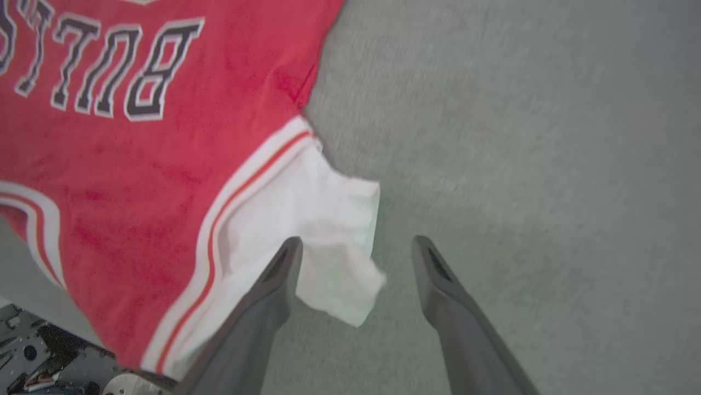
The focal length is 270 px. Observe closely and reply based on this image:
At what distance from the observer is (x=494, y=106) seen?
152 millimetres

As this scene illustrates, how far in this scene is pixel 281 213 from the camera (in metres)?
0.140

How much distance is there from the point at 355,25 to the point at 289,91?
5.6 cm

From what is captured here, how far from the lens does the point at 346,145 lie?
159 millimetres

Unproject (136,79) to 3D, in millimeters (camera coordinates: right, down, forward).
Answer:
(-126, -69, 157)

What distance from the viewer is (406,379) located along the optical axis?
160mm

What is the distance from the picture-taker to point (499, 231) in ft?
0.498

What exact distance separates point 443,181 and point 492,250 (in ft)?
0.156

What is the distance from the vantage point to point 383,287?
0.159m

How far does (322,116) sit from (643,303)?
0.218 m

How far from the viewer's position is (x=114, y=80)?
0.516 feet

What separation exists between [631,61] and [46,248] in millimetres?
354

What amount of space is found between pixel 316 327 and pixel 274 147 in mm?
109

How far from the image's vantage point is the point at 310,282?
0.451 feet

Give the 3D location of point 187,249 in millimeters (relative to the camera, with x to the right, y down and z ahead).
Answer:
(-88, 29, 147)

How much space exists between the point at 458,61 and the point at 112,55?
8.13 inches

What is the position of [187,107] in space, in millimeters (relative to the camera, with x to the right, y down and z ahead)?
(-93, -51, 154)

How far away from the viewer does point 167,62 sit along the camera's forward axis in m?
0.156
